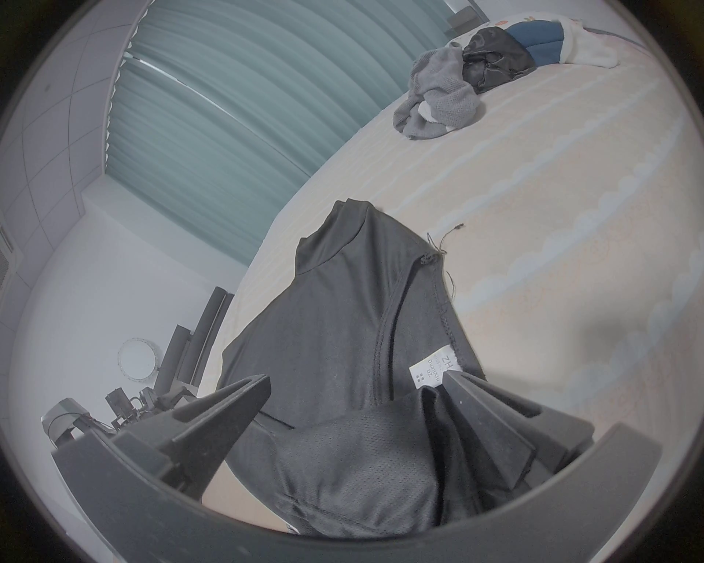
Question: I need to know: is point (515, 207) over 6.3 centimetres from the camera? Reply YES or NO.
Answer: YES

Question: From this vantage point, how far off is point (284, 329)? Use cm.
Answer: 28.2 centimetres

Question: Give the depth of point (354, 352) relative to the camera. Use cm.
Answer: 15.8 centimetres

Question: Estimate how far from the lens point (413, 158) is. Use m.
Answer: 0.266 metres

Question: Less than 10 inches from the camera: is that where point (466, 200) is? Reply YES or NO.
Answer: YES

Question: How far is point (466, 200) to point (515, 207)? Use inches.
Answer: 1.9 inches

